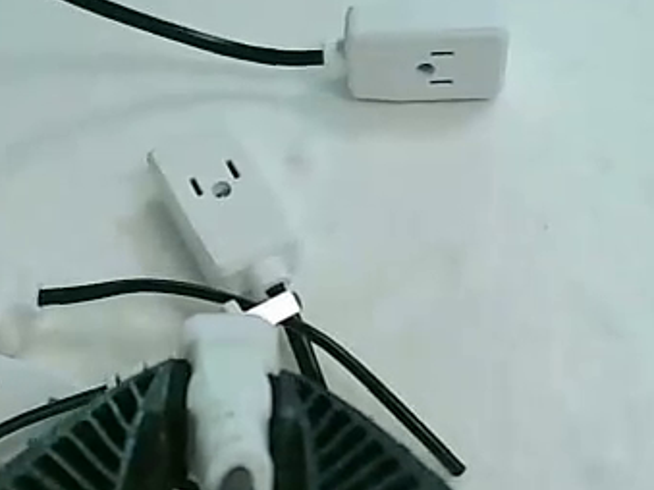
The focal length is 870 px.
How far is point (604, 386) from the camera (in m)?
0.232
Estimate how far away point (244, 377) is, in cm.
13.6
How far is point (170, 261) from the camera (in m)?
0.267
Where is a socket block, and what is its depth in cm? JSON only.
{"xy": [217, 190], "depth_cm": 25.5}
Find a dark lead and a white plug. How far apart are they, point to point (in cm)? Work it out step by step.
Dark lead: pixel (394, 402), depth ~ 22.8 cm
White plug: pixel (230, 346), depth ~ 14.3 cm
Offset in the image plane ~ 4.6 cm
Depth offset = 22.8 - 14.3 = 8.5 cm
Straight-line distance = sqrt(offset in the image plane**2 + depth offset**2) = sqrt(4.6**2 + 8.5**2) = 9.7 cm
